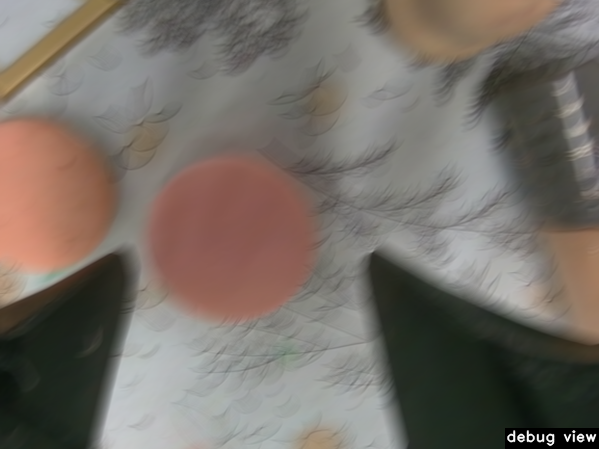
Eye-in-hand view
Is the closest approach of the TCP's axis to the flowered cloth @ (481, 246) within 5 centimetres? No
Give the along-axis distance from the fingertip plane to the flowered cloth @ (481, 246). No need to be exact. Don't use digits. One centimetre
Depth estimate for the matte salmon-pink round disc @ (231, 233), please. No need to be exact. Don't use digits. Fourteen centimetres
